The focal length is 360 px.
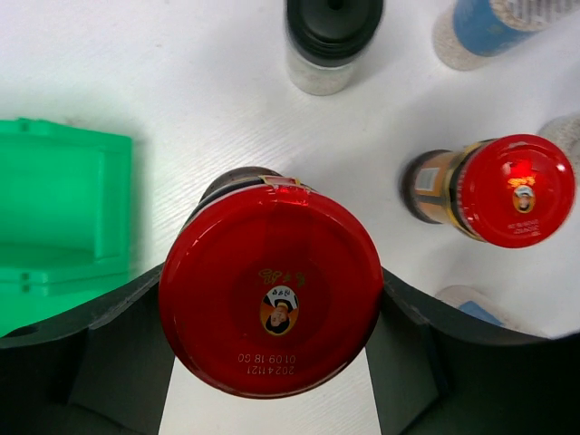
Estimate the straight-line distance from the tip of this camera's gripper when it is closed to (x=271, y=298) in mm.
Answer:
50

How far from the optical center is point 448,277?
341 mm

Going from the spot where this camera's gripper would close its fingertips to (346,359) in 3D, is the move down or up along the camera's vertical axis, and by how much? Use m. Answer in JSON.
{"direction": "down", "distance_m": 0.024}

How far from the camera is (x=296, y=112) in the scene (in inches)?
12.71

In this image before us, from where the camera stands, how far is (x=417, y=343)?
79 millimetres

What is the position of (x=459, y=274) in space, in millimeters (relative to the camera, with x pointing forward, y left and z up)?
(340, -168, -49)

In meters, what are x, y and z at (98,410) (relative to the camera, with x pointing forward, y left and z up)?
(0.078, 0.042, -0.042)

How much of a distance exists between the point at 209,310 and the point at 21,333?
4.2cm

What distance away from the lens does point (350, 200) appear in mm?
332

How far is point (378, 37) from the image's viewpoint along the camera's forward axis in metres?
0.314

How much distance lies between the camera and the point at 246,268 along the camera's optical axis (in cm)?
9.7

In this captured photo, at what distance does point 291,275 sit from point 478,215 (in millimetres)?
149

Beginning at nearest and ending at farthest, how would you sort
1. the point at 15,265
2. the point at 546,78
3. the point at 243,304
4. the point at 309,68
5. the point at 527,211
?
the point at 243,304 → the point at 527,211 → the point at 309,68 → the point at 15,265 → the point at 546,78

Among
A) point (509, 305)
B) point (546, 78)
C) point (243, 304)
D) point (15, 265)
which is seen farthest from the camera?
point (509, 305)

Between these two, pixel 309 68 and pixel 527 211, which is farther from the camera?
pixel 309 68

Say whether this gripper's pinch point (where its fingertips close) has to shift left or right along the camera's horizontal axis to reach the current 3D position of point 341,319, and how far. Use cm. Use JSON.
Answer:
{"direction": "right", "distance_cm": 2.2}

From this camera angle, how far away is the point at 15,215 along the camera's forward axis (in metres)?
0.336

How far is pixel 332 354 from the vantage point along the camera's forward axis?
10.5 centimetres

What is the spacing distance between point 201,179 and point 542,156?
0.261 metres

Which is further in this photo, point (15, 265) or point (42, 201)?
point (42, 201)

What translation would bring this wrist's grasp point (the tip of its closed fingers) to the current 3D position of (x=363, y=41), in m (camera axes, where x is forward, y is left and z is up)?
(0.068, -0.053, 0.129)

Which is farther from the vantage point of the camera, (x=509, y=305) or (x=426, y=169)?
(x=509, y=305)

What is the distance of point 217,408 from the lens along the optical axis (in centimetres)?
36.1

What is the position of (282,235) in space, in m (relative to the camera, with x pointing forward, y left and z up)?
(0.096, 0.001, -0.003)

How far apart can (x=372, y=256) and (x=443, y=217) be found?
17.1 centimetres

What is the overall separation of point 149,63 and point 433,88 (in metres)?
0.259

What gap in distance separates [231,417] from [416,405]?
334 mm
